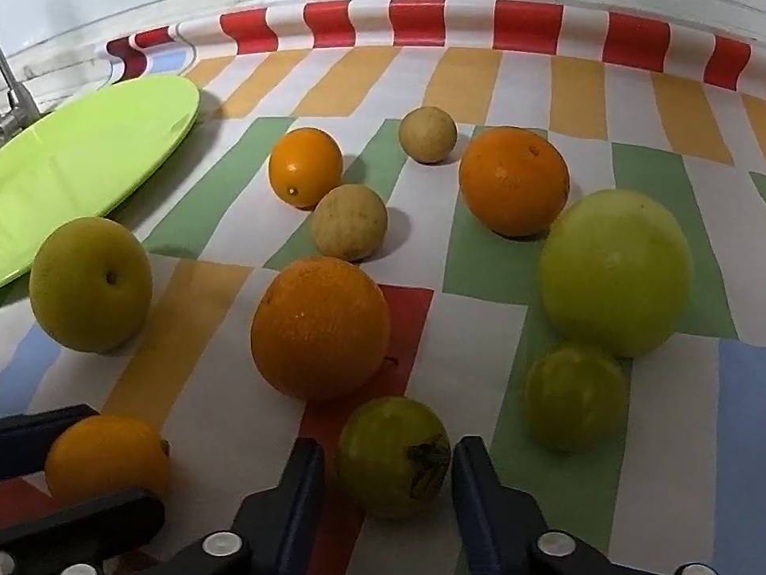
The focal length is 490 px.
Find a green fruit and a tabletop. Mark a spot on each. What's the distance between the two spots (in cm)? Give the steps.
Green fruit: pixel (393, 454), depth ≈ 11.0 cm
Tabletop: pixel (764, 433), depth ≈ 11.8 cm
Gap in the image plane ≈ 11.7 cm
Depth gap = 11.8 − 11.0 = 0.8 cm
Distance = √(gap in the image plane² + depth gap²) = √(11.7² + 0.8²) = 11.7 cm
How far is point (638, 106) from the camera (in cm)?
24.0
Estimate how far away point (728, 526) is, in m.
0.104
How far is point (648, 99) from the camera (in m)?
0.244
